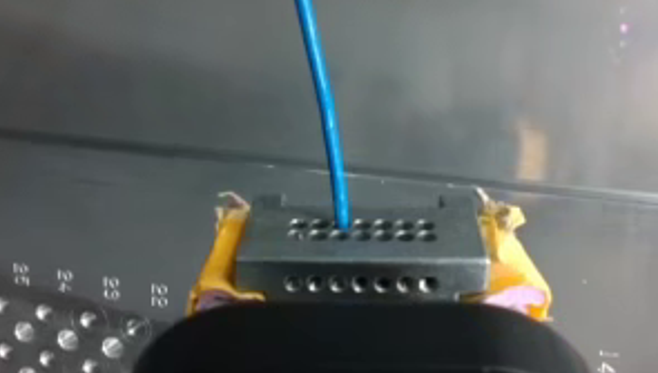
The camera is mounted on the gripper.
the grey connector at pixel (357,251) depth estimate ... 113 millimeters.
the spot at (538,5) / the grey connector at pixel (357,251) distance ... 119 millimeters.
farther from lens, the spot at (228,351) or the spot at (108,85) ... The spot at (108,85).
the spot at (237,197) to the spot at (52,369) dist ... 112 millimeters.
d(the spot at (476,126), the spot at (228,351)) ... 145 millimeters.
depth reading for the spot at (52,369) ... 275 millimeters.
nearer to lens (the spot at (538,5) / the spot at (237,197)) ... The spot at (538,5).
